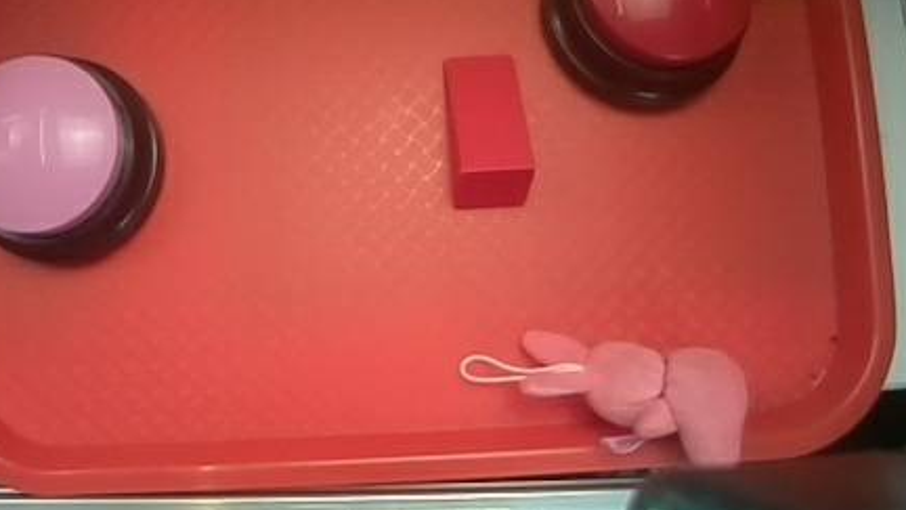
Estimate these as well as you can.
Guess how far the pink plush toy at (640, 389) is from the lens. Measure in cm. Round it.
Around 26 cm.
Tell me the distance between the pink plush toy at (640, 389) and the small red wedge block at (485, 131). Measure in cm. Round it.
Around 12 cm.
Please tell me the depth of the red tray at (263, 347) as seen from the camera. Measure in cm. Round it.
Around 29 cm.
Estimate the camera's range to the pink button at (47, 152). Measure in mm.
Around 260 mm.
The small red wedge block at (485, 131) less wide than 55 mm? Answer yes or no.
Yes.
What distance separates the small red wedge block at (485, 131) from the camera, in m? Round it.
Around 0.28 m.
